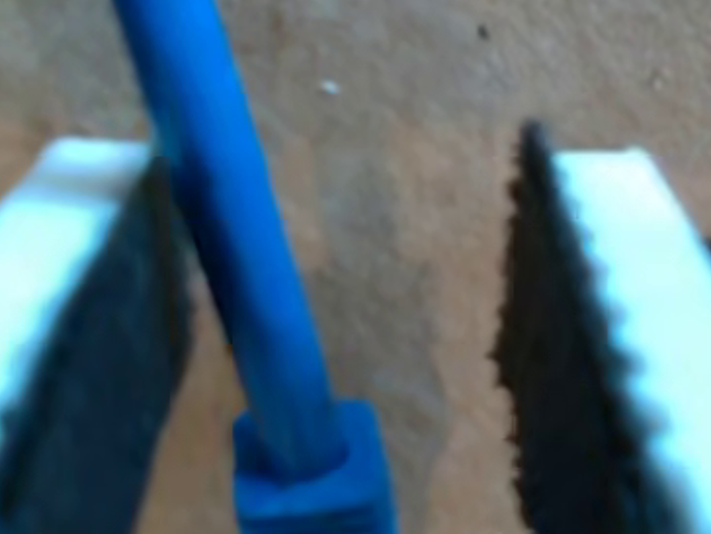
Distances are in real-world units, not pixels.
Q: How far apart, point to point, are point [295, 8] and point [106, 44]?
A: About 17 mm.
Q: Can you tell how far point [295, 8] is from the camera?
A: About 102 mm.
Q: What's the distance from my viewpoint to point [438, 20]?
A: About 101 mm.
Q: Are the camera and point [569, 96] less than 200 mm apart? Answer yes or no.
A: Yes.
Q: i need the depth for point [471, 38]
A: About 102 mm.
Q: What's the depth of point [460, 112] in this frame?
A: About 104 mm.
